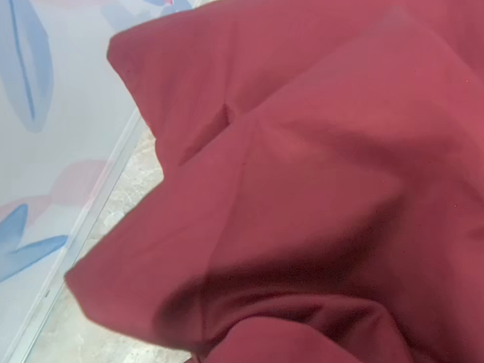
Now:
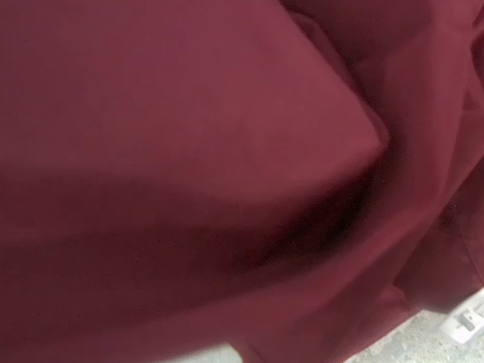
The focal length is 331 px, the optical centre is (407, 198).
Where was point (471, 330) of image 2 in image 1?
out of view
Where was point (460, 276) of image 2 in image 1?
out of view
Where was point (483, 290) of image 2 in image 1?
out of view
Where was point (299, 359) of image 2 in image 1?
out of view
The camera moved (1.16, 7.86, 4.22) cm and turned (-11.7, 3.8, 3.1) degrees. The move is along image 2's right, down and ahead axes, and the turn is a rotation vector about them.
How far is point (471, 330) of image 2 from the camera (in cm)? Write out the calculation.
Match in image 1: out of view, so can't triangulate
Estimated depth ≈ 14.6 cm
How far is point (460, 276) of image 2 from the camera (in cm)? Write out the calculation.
Match in image 1: out of view, so can't triangulate
Estimated depth ≈ 12.5 cm
